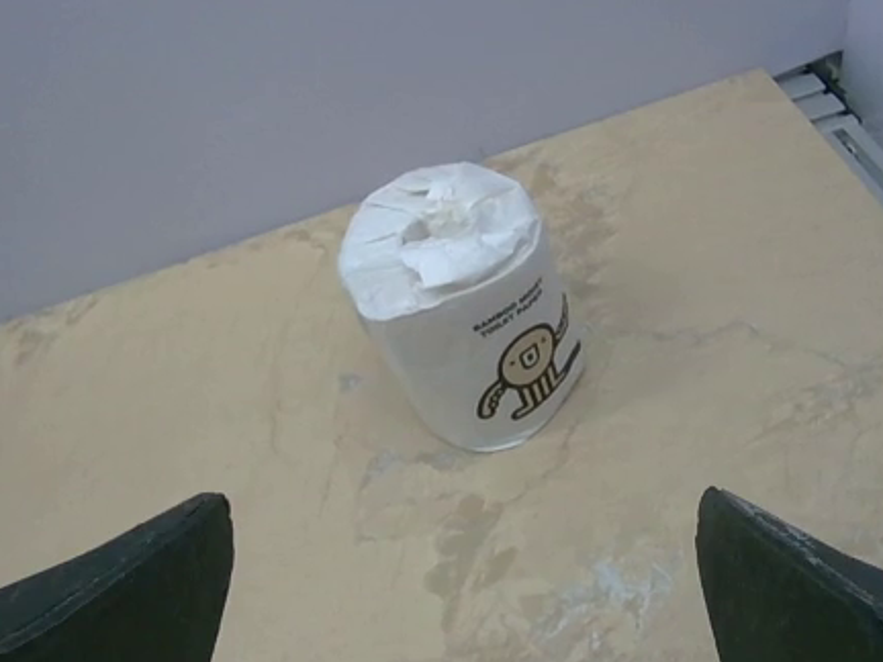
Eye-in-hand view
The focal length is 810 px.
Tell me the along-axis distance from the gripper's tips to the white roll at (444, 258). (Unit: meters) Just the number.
0.198
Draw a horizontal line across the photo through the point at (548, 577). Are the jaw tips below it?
no
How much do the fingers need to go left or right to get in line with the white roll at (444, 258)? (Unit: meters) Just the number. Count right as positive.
-0.009
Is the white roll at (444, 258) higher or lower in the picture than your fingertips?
higher
